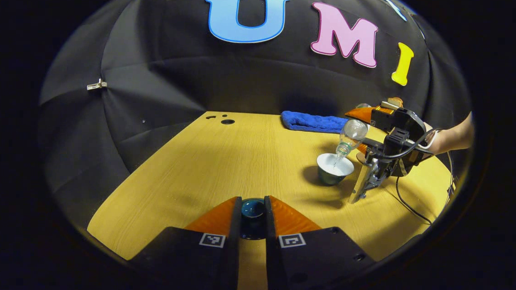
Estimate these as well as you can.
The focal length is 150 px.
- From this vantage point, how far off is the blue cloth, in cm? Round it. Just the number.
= 56
